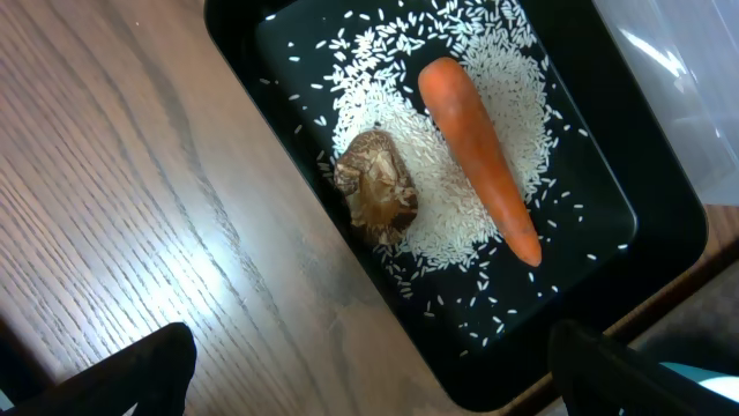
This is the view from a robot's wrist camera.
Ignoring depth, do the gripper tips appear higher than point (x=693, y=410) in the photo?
Yes.
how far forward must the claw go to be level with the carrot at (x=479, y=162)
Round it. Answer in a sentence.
Along the gripper's pointing direction, the carrot at (x=479, y=162) lies ahead of the fingertips by 0.14 m.
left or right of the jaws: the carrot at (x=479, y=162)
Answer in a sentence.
To center on the carrot at (x=479, y=162), the arm must translate right.
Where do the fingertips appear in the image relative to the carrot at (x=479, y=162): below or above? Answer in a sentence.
The fingertips appear below the carrot at (x=479, y=162) in the image.
